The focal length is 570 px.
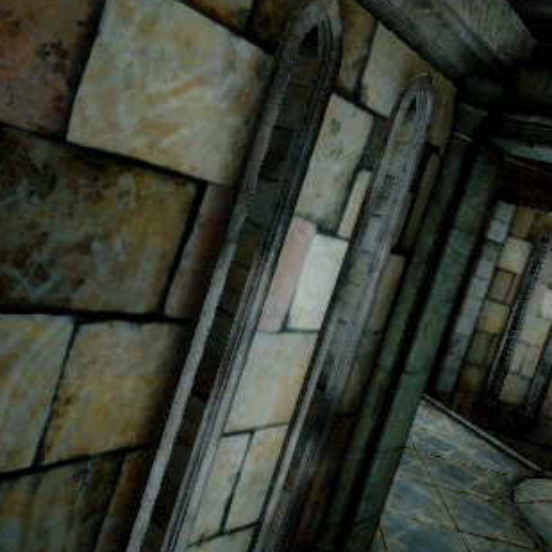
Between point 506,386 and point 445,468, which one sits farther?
point 506,386

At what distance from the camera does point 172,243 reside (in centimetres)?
251

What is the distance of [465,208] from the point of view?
3.97 meters

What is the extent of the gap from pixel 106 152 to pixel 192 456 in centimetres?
163

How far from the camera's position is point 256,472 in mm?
3449

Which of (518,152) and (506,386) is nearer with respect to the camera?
(518,152)

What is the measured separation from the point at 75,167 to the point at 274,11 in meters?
1.09

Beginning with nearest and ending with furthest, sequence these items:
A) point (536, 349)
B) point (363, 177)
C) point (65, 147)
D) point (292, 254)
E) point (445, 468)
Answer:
1. point (65, 147)
2. point (292, 254)
3. point (363, 177)
4. point (445, 468)
5. point (536, 349)

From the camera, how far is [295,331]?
3.28 m

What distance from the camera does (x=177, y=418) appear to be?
2.81 m

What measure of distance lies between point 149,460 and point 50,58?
1.81 m

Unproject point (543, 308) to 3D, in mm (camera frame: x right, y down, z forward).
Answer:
(5276, 627, 10704)

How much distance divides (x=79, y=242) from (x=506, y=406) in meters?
10.6

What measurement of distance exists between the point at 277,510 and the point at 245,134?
2.51 metres

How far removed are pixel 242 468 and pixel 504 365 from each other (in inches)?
350

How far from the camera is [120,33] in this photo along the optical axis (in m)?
2.06

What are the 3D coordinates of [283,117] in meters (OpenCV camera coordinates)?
(0.05, -0.80, 2.84)

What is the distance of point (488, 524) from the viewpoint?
6.27 metres

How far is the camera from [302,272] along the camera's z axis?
316cm

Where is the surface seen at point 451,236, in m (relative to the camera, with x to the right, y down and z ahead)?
(1.27, -0.29, 4.00)

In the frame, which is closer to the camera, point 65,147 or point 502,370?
point 65,147

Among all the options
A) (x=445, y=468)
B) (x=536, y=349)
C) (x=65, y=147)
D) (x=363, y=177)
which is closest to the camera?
(x=65, y=147)

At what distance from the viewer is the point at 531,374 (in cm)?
1090
